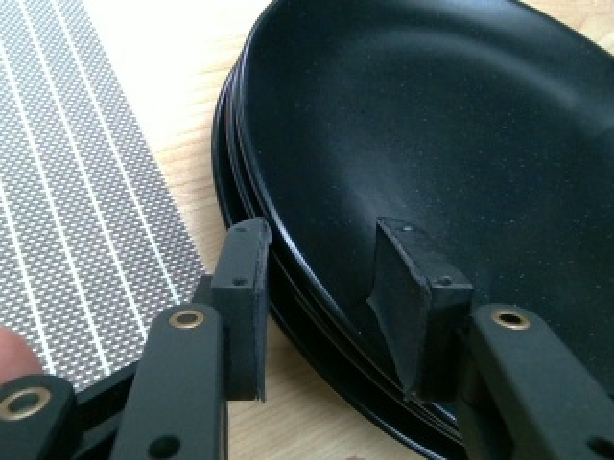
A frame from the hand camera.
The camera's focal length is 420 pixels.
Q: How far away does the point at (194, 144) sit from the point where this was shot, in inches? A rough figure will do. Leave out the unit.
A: 6
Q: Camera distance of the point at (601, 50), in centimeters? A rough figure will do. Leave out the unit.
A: 21
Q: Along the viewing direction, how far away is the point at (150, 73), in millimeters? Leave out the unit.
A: 176
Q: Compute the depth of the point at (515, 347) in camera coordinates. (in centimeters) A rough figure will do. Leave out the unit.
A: 6
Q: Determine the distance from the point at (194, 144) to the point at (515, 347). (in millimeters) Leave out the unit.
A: 138
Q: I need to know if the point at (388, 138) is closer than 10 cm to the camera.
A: no
